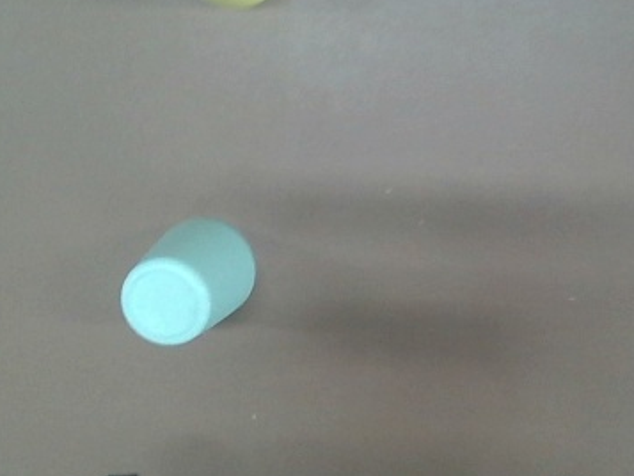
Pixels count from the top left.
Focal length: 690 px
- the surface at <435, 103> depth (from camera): 0.468 m
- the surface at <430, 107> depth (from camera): 0.468 m
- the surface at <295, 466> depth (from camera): 0.541 m
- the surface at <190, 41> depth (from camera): 0.482 m
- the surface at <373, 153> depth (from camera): 0.481 m
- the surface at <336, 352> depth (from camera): 0.516 m
